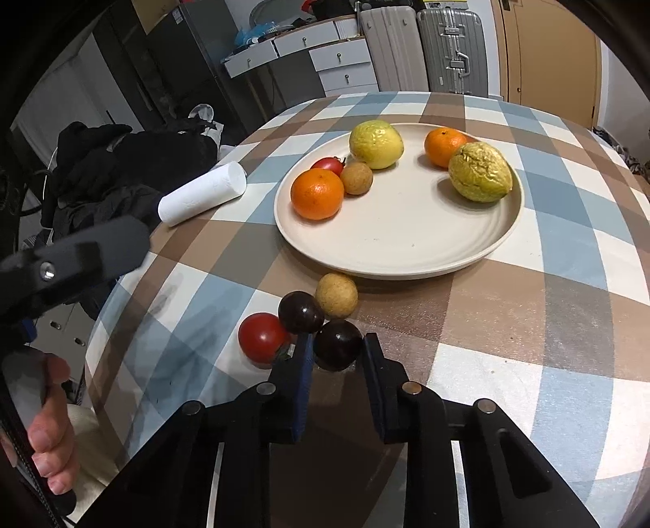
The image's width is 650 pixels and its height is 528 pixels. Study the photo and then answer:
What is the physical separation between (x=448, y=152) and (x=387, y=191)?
0.066 meters

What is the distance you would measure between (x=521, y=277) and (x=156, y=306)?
1.045ft

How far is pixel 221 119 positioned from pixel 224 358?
2.072 metres

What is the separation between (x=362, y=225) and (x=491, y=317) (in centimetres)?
11.3

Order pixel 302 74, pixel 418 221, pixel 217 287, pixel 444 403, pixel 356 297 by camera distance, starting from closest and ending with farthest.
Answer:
pixel 444 403 → pixel 356 297 → pixel 418 221 → pixel 217 287 → pixel 302 74

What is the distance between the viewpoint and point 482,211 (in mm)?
161

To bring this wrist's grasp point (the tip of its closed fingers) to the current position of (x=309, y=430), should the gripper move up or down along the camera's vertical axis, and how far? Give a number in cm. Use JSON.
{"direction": "down", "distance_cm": 4.4}

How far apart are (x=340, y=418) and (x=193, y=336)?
0.133 meters

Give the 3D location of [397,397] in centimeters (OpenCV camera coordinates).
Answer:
(2.1, 3.9, 7.7)

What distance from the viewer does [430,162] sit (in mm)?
208

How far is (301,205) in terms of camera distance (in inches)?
7.10

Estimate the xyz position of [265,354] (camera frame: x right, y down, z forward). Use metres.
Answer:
(-0.038, 0.039, 0.126)

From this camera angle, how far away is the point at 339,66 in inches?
42.03

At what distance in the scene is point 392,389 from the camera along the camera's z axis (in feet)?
0.261

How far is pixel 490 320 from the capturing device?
0.123 meters

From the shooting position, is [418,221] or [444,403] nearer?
[444,403]

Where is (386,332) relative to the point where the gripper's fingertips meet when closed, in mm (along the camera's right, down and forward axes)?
(27, -7, 9)

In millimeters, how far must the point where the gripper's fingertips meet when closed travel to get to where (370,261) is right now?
64

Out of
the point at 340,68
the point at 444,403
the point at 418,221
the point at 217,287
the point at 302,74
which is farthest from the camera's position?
the point at 302,74

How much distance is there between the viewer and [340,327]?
0.121 metres

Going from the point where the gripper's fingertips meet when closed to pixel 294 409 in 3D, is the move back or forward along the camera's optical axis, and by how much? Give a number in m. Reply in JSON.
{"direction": "back", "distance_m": 0.059}

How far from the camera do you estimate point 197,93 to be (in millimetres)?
1291

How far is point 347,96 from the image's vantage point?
0.426 meters

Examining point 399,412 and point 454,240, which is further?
point 454,240

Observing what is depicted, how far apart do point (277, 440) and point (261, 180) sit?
0.941 ft

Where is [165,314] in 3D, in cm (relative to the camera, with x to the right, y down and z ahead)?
(-16.4, 3.2, 19.8)

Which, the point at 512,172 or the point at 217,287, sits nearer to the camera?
the point at 512,172
